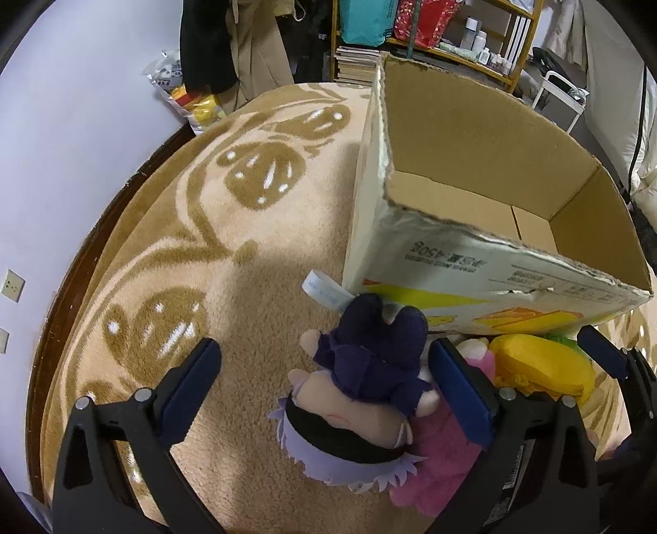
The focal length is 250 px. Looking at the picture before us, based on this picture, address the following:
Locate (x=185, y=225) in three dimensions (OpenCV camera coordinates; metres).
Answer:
(-0.128, -0.039, 0.207)

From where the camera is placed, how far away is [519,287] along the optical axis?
0.078 metres

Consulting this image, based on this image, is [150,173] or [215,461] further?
[150,173]

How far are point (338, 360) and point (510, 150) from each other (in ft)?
0.696

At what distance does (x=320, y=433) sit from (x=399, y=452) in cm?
3.9

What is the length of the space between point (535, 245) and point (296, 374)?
0.252 meters

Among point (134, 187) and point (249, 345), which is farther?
point (134, 187)

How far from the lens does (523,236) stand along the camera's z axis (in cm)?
19.4

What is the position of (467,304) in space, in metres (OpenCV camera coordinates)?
(0.065, 0.016, 0.102)

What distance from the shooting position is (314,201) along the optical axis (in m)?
0.214

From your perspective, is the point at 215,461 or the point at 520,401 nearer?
the point at 520,401

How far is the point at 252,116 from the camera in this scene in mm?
303

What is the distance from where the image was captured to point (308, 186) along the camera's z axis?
0.224 m

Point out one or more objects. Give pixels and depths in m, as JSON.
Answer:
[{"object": "carpet", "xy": [173, 262], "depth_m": 0.190}, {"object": "pink plush", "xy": [444, 444], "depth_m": 0.092}, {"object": "purple-haired doll", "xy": [361, 394], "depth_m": 0.098}, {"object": "cardboard box", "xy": [464, 262], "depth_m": 0.069}]

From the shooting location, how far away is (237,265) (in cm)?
18.4

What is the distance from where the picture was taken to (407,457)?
93mm

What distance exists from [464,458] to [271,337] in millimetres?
138

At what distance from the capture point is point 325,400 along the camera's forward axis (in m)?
0.103
